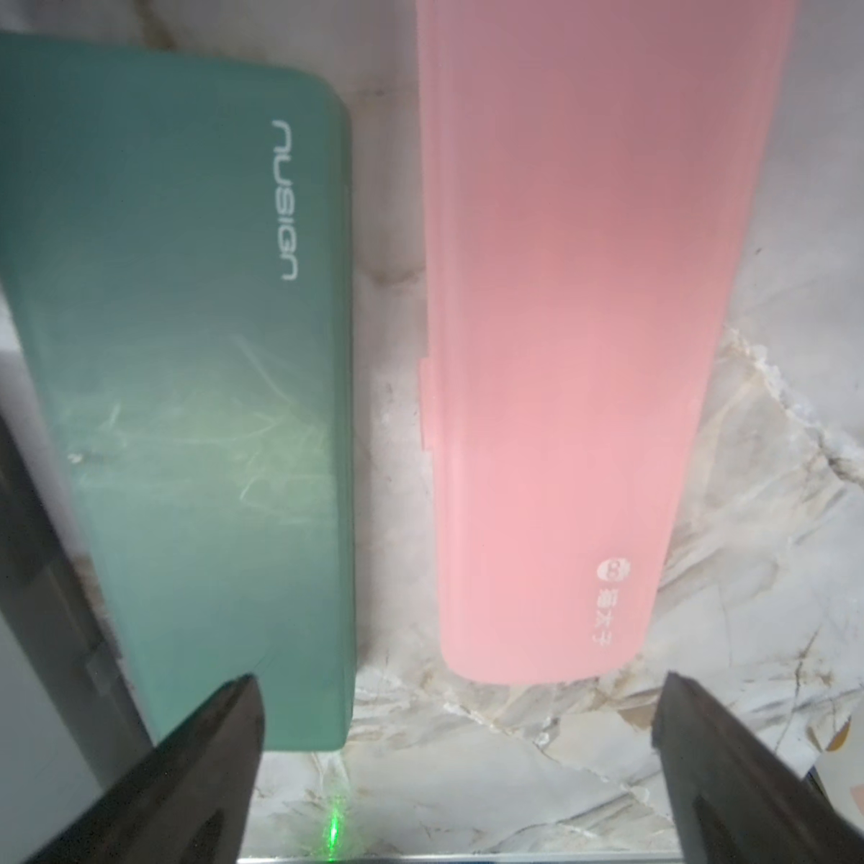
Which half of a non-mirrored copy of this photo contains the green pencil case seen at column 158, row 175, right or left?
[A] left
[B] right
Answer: [A] left
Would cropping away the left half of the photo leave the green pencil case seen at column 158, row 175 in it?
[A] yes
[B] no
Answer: [B] no
